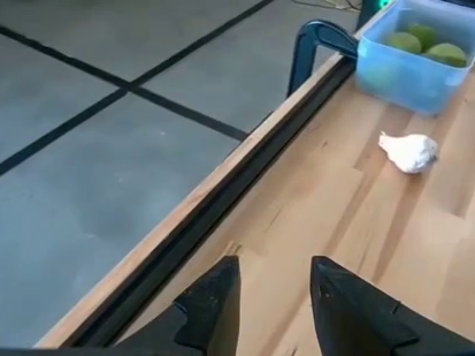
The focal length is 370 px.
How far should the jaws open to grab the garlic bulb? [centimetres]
Around 4.9 centimeters
